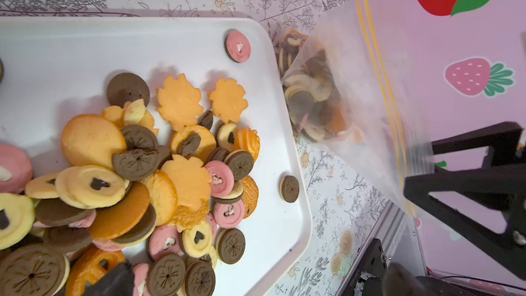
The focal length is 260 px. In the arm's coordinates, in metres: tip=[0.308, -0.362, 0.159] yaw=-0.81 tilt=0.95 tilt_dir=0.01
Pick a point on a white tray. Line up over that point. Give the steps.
White tray: at (62, 57)
Spot straight below the gripper: (152, 229)
Offset right in the image ≈ -0.054 m
Offset up in the image ≈ 0.108 m
Image right, in the arm's axes = (cos(yaw), sin(yaw)) = (cos(-0.81), sin(-0.81)) = (0.689, -0.724)
Image up, in the arm's axes = (-sin(yaw), cos(yaw)) = (0.724, 0.689)
Move = offset right × image right + offset up × image up = -0.054 × (0.689, -0.724) + 0.108 × (0.724, 0.689) = (0.041, 0.114) m
Target = tip + move = (0.308, -0.362) + (0.041, 0.114) = (0.349, -0.248) m
Length of the move = √(0.041² + 0.114²) = 0.121 m
Lined up before the move (within 0.02 m)? 0.121 ≥ 0.02, so no
